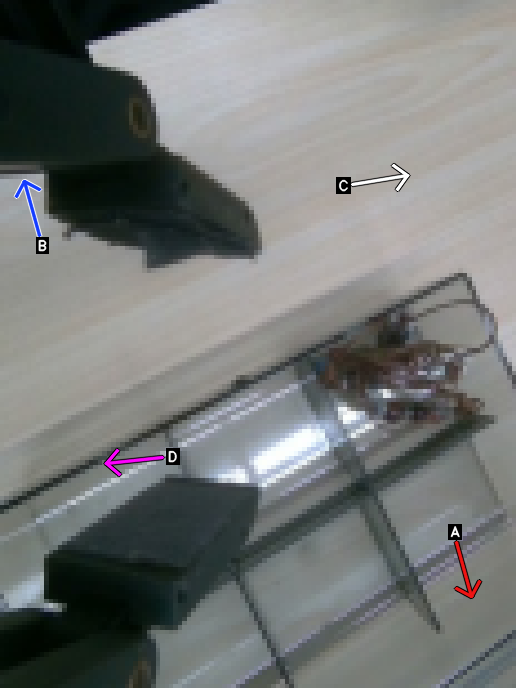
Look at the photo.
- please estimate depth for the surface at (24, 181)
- 183mm.
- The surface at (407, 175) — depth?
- 214mm.
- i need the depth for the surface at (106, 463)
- 185mm.
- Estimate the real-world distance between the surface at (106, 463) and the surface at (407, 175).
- 182mm.
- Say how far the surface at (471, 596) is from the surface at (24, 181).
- 258mm.
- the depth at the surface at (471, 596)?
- 208mm.
